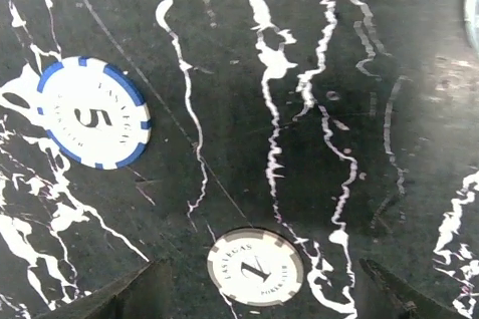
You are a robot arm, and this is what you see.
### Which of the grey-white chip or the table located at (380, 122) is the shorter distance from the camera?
the table

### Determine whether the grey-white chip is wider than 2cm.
yes

